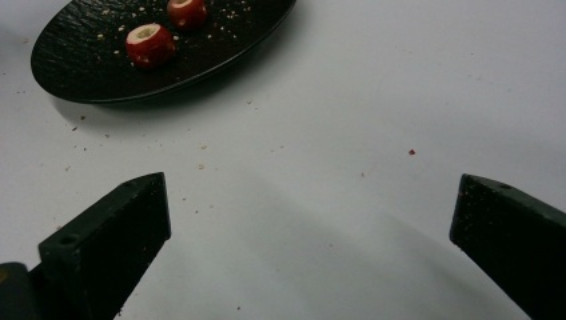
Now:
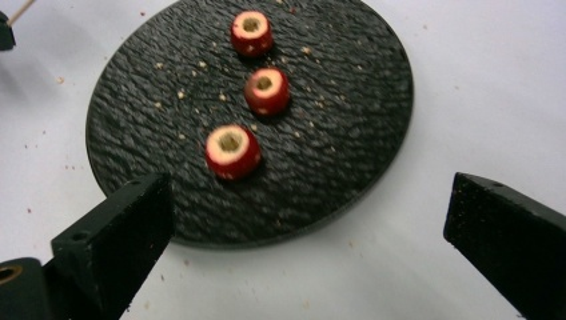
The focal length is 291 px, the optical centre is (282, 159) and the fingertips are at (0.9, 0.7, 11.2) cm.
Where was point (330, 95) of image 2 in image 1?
[240, 10]
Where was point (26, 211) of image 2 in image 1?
out of view
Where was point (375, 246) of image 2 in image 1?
[269, 99]
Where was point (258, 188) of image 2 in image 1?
[169, 69]
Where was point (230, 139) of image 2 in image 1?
[146, 31]
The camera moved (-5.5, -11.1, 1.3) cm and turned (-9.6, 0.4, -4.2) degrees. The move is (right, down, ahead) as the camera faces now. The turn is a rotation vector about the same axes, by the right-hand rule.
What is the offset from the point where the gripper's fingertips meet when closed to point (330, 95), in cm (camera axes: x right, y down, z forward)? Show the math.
In image 1: (240, 10)
Lens distortion: small
Corrected for the turn = (240, 10) rotated by (9.6, -0.4, 4.2) degrees = (247, -61)
Parallax in y = -61 - 95 = -156 px
Pixels from centre = -61 - 159 = -220 px
Depth = (focal length · move down - pixels from centre · move ahead) / parallax = (291 · (-11.1) - (-220) · 1.3) / (-156) = (-3230.1 - (-286)) / (-156) = -2944.1 / (-156) = 18.9 cm
Right of the camera = (x - centre x) · depth / focal length = (330 - 282) · 18.9 / 291 = 3.1 cm
Down from the camera = (y - centre y) · depth / focal length = (95 - 159) · 18.9 / 291 = -4.2 cm
Offset = (right, down, depth) - fingertips = (3.1, -4.2, 18.9) - (0.9, 0.7, 11.2) = (2.2, -4.9, 7.7) cm
Between the fingers? no
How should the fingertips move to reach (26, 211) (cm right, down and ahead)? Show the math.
In image 1: out of view, so can't triangulate
Depth ≈ 19.0 cm
Right of the camera ≈ -16.9 cm
Down from the camera ≈ 3.4 cm
Offset = (right, down, depth) - fingertips = (-16.9, 3.4, 19.0) - (0.9, 0.7, 11.2) = (-17.8, 2.7, 7.8) cm
Between the fingers? no
